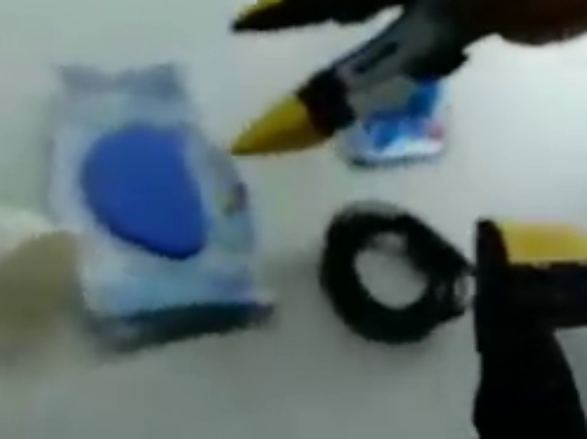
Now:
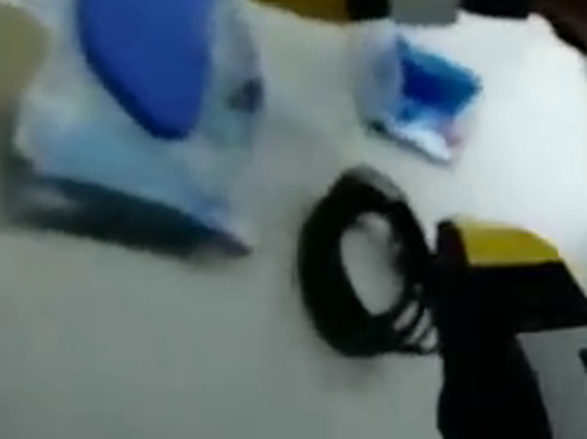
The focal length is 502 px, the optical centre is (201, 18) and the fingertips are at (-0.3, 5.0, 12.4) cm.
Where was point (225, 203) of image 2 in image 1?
[248, 281]
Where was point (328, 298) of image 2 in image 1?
[361, 309]
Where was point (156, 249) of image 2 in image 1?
[211, 331]
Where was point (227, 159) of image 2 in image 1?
[238, 251]
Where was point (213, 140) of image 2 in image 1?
[223, 243]
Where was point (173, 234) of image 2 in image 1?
[219, 317]
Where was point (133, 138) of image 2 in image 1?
[162, 268]
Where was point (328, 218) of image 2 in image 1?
[338, 252]
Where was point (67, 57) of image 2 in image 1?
[96, 237]
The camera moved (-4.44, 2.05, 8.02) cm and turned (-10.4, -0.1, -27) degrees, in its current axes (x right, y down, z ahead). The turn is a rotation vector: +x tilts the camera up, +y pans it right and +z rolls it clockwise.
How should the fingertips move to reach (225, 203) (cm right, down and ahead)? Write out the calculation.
Same point in image 1: (248, 281)
Lens distortion: too large to triangulate
Depth ~ 21.2 cm
Right of the camera ~ 1.1 cm
Down from the camera ~ 8.2 cm
From the fingertips = (right, down, depth) - fingertips = (1.1, 8.2, 21.2) - (-0.3, 5.0, 12.4) = (1.4, 3.2, 8.8) cm
Would the fingertips close on that exact spot? no
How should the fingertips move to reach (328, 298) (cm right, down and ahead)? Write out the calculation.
Same point in image 1: (361, 309)
Lens distortion: too large to triangulate
Depth ~ 20.6 cm
Right of the camera ~ 6.0 cm
Down from the camera ~ 13.3 cm
From the fingertips = (right, down, depth) - fingertips = (6.0, 13.3, 20.6) - (-0.3, 5.0, 12.4) = (6.3, 8.3, 8.2) cm
Would the fingertips close on that exact spot? no
